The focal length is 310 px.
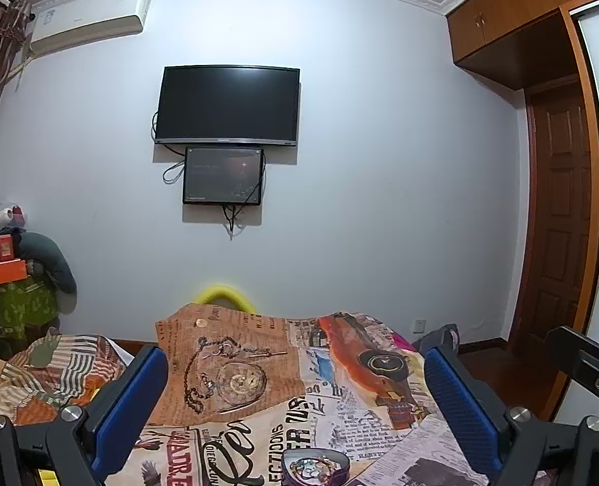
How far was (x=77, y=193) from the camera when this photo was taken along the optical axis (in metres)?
1.40

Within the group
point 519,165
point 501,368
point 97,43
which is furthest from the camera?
point 519,165

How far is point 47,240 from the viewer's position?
122.7cm

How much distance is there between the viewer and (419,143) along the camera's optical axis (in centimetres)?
171.4

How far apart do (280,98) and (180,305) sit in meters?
1.23

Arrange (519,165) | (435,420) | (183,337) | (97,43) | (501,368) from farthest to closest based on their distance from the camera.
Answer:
(519,165), (501,368), (97,43), (183,337), (435,420)

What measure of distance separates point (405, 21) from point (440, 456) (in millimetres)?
2270

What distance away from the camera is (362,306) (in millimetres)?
1779

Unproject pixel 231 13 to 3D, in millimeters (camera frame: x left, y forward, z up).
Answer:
(395, 1433, 1366)

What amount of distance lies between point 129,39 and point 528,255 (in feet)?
9.87

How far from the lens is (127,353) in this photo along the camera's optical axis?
36.70 inches

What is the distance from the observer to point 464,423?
7.8 cm

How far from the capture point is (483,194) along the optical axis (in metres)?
1.84

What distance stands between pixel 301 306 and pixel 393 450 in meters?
1.30

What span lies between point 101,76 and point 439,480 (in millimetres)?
2167

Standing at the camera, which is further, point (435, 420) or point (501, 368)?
point (501, 368)

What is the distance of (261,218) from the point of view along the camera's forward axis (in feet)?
5.29

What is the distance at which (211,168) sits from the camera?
146.4 cm

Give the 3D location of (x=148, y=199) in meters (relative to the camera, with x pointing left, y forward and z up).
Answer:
(0.796, 1.493, 0.240)

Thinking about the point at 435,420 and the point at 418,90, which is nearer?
the point at 435,420

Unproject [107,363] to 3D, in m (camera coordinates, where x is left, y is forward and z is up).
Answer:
(0.685, 0.888, -0.420)

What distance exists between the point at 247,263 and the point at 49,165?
1362 millimetres

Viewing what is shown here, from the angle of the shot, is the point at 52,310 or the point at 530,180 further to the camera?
the point at 530,180
